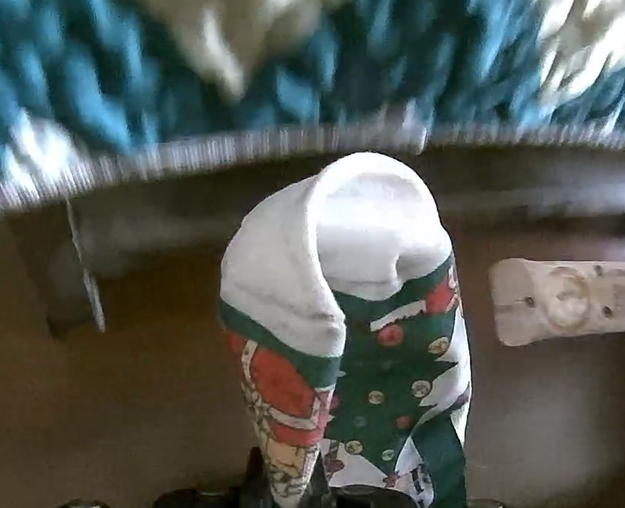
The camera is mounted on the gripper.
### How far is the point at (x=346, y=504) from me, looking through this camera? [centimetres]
10.0 centimetres

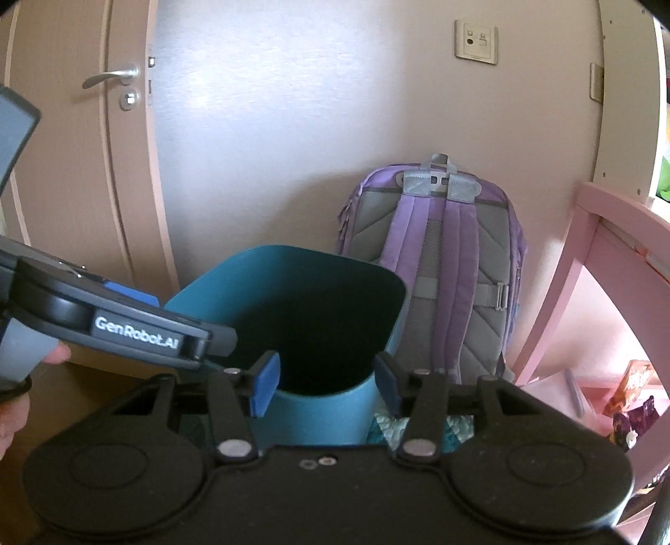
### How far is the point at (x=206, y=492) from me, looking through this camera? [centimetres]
4.2 centimetres

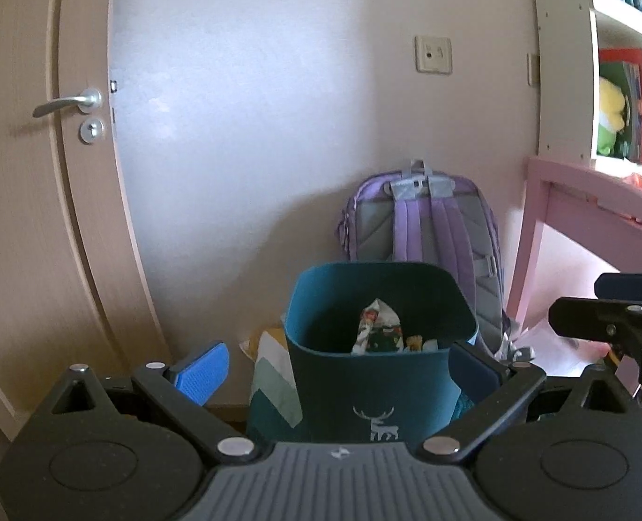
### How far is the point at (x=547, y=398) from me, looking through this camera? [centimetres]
7.4 centimetres

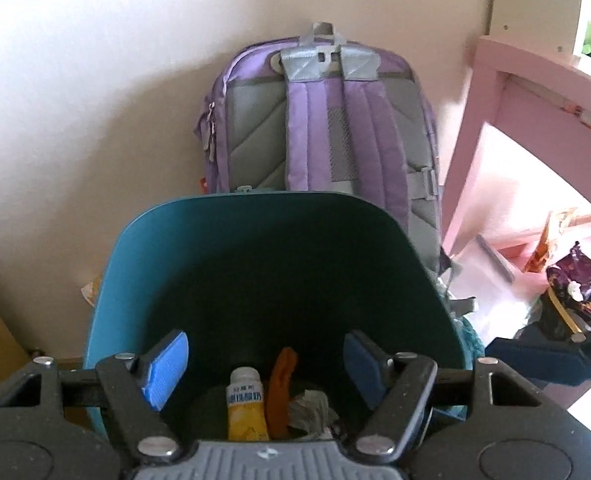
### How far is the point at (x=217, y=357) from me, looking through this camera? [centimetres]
42.5 centimetres

